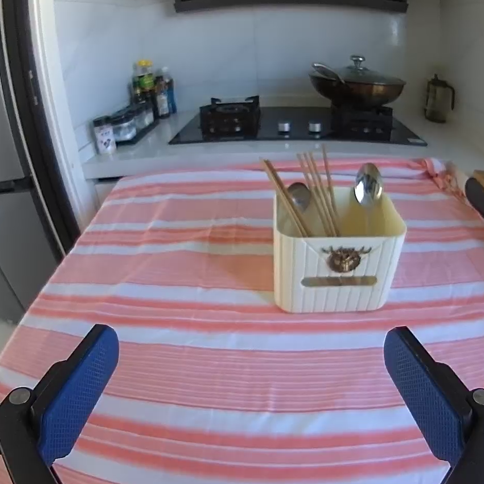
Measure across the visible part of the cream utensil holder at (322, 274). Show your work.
True size: about 15.5 cm
Opposite edges: (273, 250), (401, 249)
Size in the image = sqrt((401 - 273)^2 + (250 - 249)^2) = 128 px
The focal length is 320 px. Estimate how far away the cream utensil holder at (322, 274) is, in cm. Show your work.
Distance from the camera = focal length * true size / size in the image = 320 * 15.5 / 128 = 38.8 cm
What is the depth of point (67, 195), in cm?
81.3
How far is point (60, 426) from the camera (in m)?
0.064
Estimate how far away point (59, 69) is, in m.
0.653
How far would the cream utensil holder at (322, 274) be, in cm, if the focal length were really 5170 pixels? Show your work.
Distance from the camera = focal length * true size / size in the image = 5170 * 15.5 / 128 = 626.1 cm
